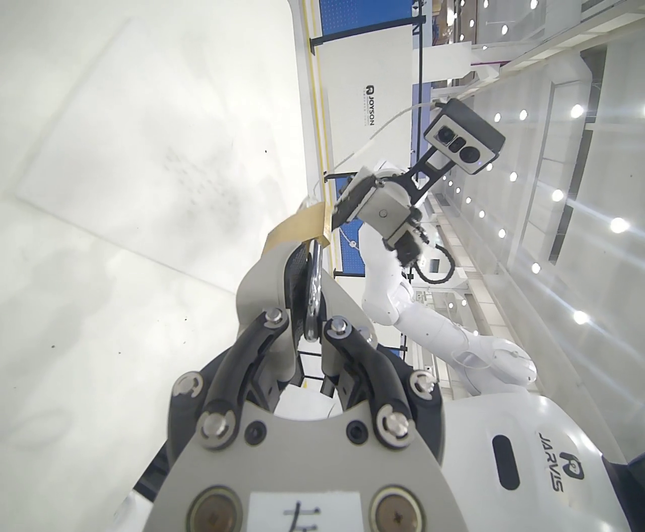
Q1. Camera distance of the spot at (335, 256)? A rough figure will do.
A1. approximately 3.8 metres

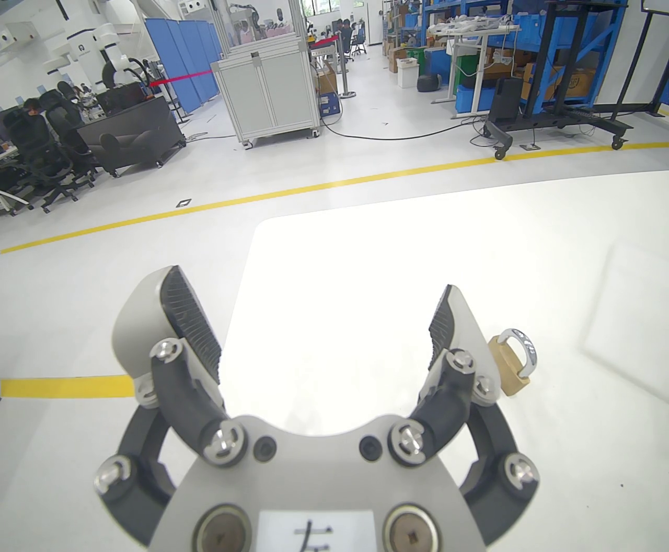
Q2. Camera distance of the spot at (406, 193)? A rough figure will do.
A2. approximately 1.7 metres

